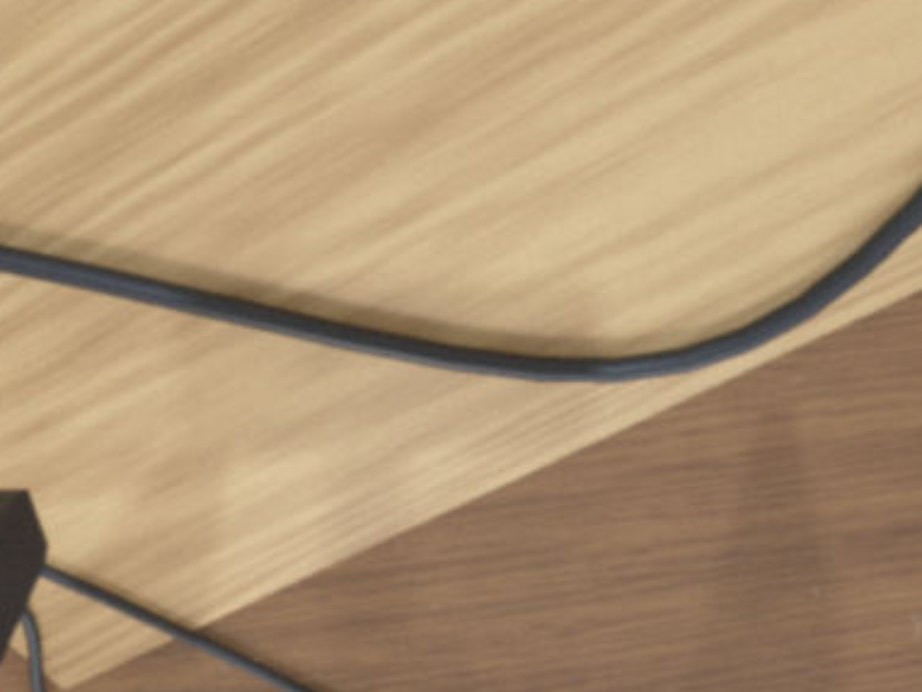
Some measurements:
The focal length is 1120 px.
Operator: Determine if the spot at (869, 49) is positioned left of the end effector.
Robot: no
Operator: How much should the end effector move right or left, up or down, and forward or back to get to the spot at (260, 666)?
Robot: 8.3 centimeters left, 16.7 centimeters down, 11.5 centimeters forward
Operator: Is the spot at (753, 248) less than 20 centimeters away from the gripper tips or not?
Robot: yes
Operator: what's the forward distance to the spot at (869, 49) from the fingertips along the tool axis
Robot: 12.3 centimeters
